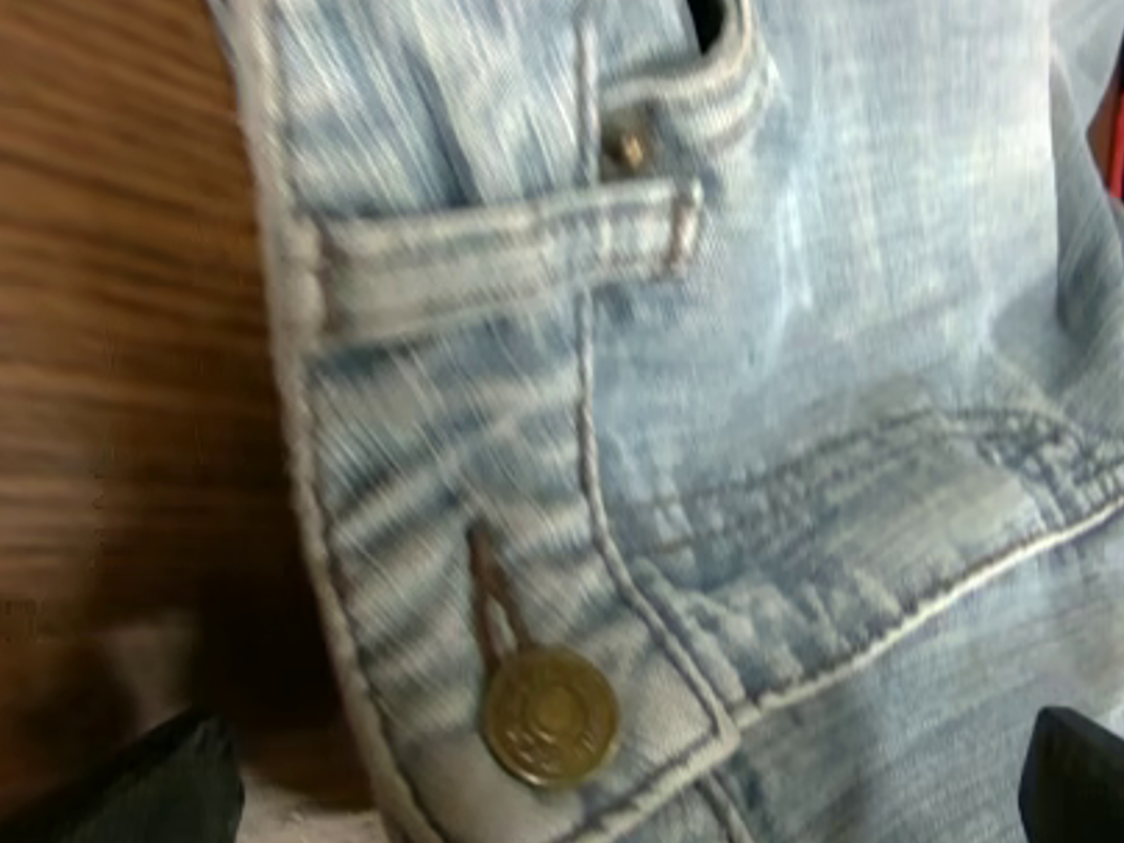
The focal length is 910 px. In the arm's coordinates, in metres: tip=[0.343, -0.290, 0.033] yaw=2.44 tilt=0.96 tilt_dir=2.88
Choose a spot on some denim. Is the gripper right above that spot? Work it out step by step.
Denim: at (783, 385)
Spot straight below the gripper: (553, 727)
Gap right in the picture ≈ 0.068 m
Gap up in the picture ≈ 0.036 m
Picture right, in the arm's axes = (cos(yaw), sin(yaw)) = (cos(2.44), sin(2.44)) = (-0.764, 0.645)
Picture up, in the arm's axes = (-sin(yaw), cos(yaw)) = (-0.645, -0.764)
Move = gap right × picture right + gap up × picture up = 0.068 × (-0.764, 0.645) + 0.036 × (-0.645, -0.764) = (-0.075, 0.016) m
Goal = tip + move = (0.343, -0.290) + (-0.075, 0.016) = (0.268, -0.274) m
Length of the move = √((-0.075)² + 0.016²) = 0.077 m
Lined up (within 0.02 m)? 0.077 ≥ 0.02, so no
